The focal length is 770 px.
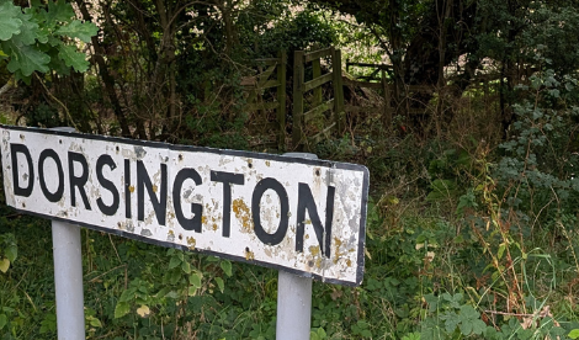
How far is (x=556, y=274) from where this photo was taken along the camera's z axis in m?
4.22

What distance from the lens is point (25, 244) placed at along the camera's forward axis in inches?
195

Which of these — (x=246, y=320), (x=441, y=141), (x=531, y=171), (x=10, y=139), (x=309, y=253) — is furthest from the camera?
(x=441, y=141)

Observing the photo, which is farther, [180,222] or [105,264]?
[105,264]

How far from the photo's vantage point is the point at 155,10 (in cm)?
572

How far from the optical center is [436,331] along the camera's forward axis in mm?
3479

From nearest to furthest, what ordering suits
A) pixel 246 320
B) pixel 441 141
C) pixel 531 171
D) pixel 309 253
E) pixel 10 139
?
pixel 309 253, pixel 10 139, pixel 246 320, pixel 531 171, pixel 441 141

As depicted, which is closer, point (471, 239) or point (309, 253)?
point (309, 253)

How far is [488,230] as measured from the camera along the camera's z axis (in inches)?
174

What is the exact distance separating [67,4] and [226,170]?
814mm

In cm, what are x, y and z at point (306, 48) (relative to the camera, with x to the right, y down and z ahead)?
(18, -136, 863)

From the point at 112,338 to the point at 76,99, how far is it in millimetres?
2217

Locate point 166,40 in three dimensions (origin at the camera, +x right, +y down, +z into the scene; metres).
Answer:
(-0.90, -0.96, 5.61)

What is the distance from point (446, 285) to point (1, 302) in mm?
2411

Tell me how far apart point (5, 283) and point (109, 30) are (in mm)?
2094

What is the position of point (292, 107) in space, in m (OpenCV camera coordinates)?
(0.03, -0.65, 8.06)

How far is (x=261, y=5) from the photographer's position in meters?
6.99

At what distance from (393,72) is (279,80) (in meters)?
1.72

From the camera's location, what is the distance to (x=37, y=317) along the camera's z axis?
411 centimetres

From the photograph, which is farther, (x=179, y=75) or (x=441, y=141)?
(x=441, y=141)

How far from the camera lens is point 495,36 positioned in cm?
749

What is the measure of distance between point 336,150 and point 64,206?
15.1 feet

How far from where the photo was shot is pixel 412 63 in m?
8.56
